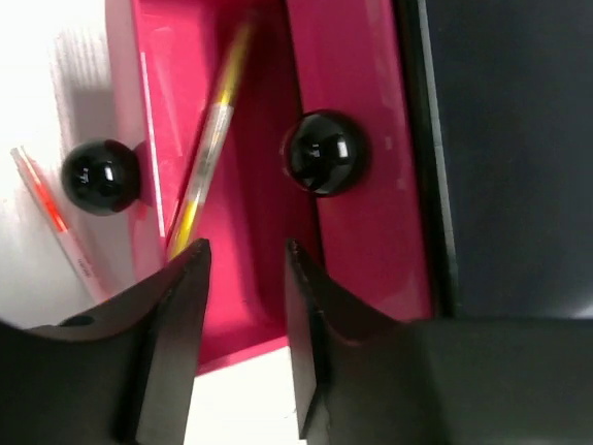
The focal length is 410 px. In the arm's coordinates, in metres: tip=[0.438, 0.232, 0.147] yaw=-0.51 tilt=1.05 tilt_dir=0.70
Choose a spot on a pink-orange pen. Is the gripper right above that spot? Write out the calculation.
Pink-orange pen: at (32, 177)
Spot straight below the gripper: (146, 238)
Error right in the image ≈ -0.067 m
Error up in the image ≈ 0.035 m
Image right, in the arm's axes = (cos(yaw), sin(yaw)) = (cos(-0.51), sin(-0.51)) = (0.873, -0.488)
Image up, in the arm's axes = (-sin(yaw), cos(yaw)) = (0.488, 0.873)
Move = error right × image right + error up × image up = -0.067 × (0.873, -0.488) + 0.035 × (0.488, 0.873) = (-0.041, 0.063) m
Target = tip + move = (0.438, 0.232) + (-0.041, 0.063) = (0.397, 0.295) m
Length of the move = √((-0.041)² + 0.063²) = 0.075 m
Lined up (within 0.02 m)? 0.075 ≥ 0.02, so no
